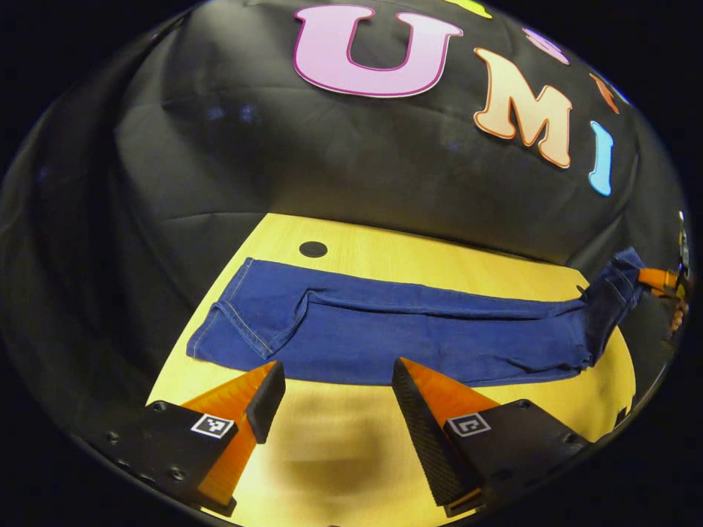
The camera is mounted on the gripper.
I need the actual distance from the point at (345, 349) to the point at (425, 144), not the on-screen one. (Unit: centimetres) Roughly is fine.
Somewhere around 43cm.
What is the direct line distance between the point at (153, 348) and the point at (296, 409)? (Unit: centimetres) Roughly is fine.
Straight line: 62cm.
Depth estimate for the point at (506, 354), please. (Unit: centimetres) Roughly is fine.
29cm.
Find the depth of the point at (296, 409). (Unit: centimetres) Roughly is fine.
About 20cm.
Give me the range from the camera to the point at (345, 349). (Unit: centimetres) Roughly is fine.
That's 28cm.
